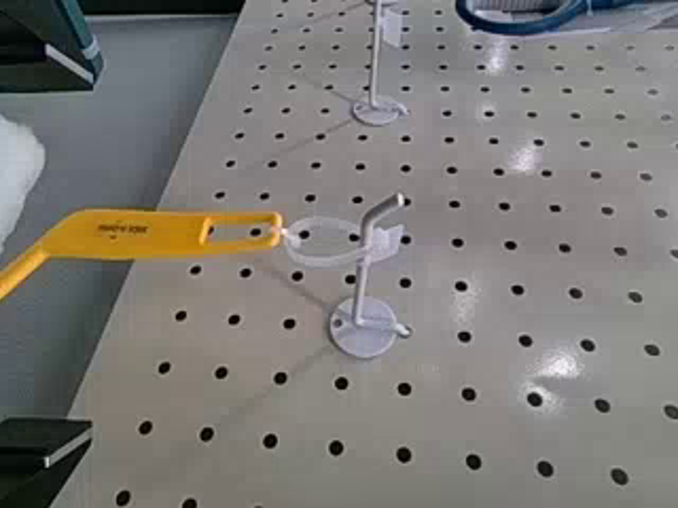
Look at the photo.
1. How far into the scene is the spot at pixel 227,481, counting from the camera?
18.9 centimetres
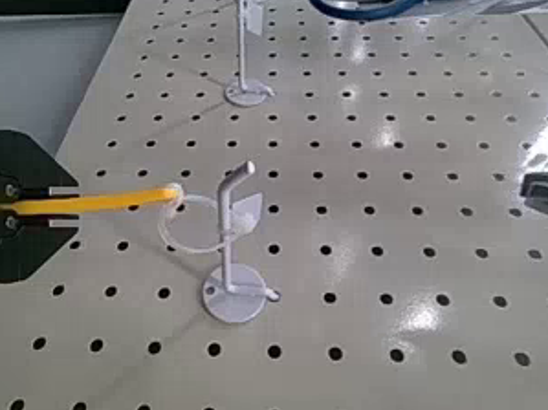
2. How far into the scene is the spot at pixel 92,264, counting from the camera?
21.4 centimetres
